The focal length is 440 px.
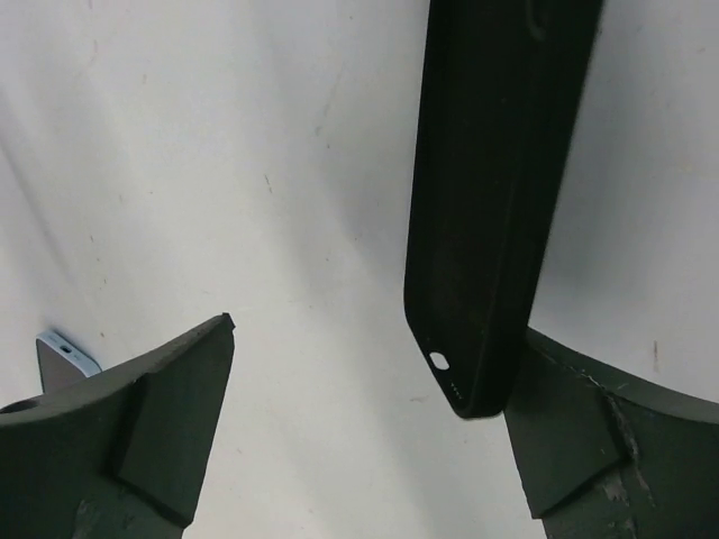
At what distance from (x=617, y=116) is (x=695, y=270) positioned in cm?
5.8

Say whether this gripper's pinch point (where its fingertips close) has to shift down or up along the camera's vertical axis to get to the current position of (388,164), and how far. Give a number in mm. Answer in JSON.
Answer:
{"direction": "up", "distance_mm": 62}

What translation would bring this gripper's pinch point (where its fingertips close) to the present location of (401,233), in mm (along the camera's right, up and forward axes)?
(17, 34, 43)

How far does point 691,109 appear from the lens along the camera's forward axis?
131mm

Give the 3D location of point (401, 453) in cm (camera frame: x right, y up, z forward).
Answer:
(2.0, -9.9, 24.0)

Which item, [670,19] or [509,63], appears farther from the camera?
[670,19]

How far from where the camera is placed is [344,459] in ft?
0.87

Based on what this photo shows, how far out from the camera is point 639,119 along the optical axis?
13.8 cm

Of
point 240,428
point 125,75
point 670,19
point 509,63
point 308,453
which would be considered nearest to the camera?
point 509,63

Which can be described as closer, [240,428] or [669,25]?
[669,25]

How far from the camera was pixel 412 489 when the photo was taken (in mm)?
246

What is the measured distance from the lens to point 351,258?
0.690ft

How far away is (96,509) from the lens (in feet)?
0.25

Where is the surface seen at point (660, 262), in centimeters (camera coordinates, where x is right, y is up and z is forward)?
(10.1, 0.3, 14.9)

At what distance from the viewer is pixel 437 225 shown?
157 mm

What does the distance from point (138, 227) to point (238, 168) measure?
0.326ft

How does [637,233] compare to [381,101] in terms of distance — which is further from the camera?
[381,101]

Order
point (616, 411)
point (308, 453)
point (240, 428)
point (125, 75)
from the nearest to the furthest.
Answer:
1. point (616, 411)
2. point (125, 75)
3. point (308, 453)
4. point (240, 428)

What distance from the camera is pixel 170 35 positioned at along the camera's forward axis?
21.3 cm

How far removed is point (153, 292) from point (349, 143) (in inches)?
7.32

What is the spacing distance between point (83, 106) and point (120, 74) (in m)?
0.04

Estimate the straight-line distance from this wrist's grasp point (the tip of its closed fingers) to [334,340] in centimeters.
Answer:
8.8

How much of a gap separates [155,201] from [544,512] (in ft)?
0.82

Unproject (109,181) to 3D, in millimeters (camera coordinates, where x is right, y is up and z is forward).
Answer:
(-161, 57, 275)

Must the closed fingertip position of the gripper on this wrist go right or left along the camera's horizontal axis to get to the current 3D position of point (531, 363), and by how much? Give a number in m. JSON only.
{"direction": "right", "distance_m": 0.044}

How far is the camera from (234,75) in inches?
8.05

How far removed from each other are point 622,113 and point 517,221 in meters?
0.07
